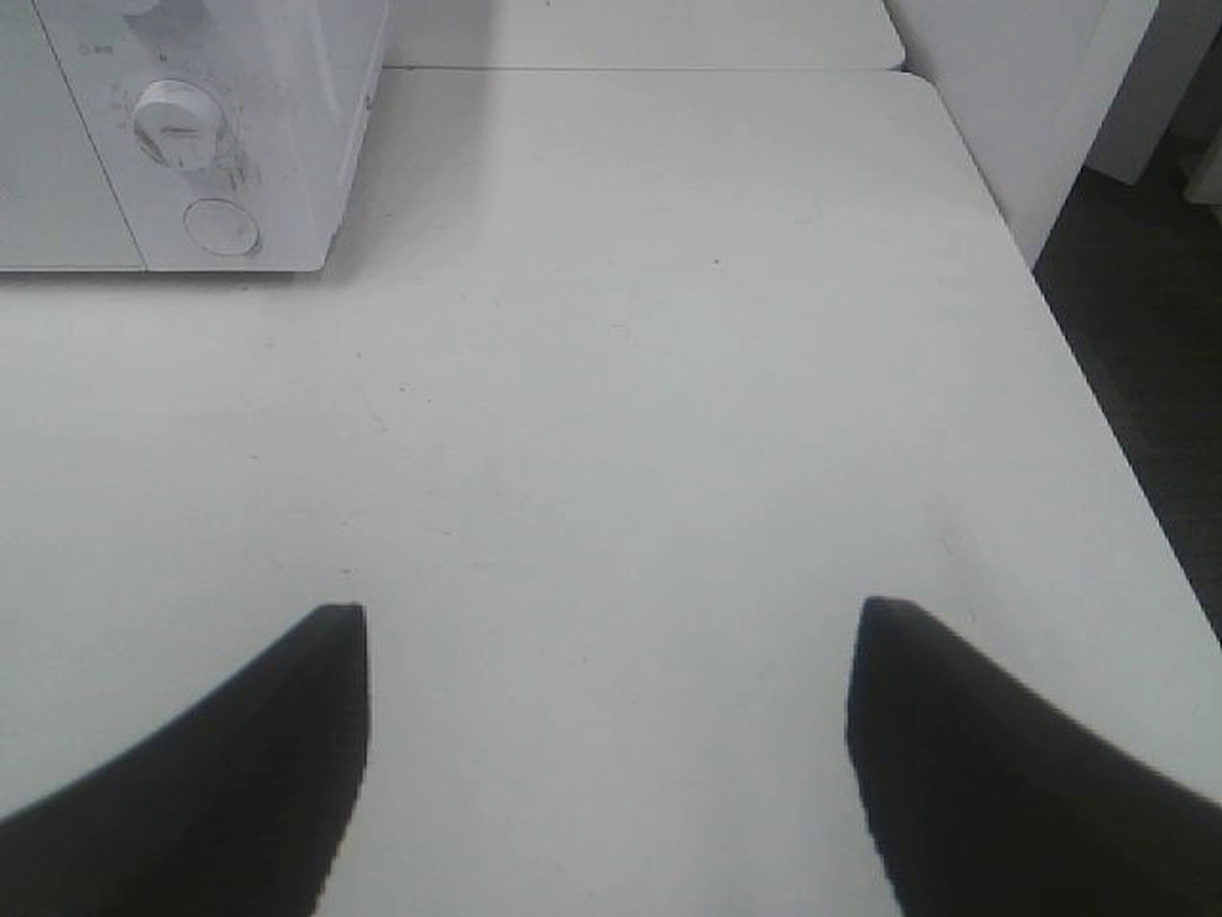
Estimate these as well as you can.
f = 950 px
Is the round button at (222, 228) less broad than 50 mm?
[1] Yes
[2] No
[1]
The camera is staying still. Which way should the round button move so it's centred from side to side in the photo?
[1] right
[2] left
[1]
